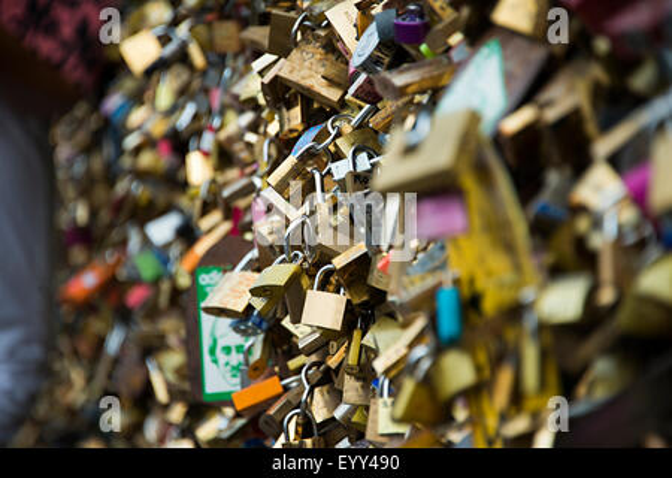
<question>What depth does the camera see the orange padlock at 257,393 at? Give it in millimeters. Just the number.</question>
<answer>1098</answer>
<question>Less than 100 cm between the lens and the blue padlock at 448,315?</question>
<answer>Yes.</answer>
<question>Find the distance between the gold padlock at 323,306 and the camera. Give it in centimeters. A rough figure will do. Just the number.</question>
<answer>98</answer>
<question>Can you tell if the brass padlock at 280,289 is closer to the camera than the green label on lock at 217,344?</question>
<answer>Yes.</answer>
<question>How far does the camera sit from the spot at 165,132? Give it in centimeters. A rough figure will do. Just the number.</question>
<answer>151</answer>
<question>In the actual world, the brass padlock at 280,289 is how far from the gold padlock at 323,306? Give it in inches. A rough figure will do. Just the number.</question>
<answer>2</answer>
